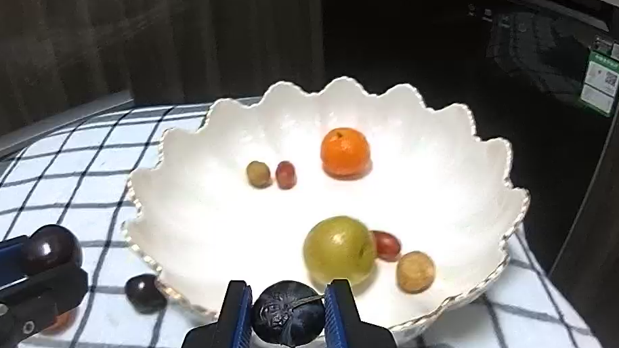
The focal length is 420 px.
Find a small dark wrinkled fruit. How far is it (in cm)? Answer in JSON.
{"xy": [286, 313], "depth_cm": 11.6}
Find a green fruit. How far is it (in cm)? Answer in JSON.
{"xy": [339, 246], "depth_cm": 25.3}
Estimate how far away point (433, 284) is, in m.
0.26
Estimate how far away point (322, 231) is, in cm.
26.3
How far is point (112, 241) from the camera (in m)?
0.34
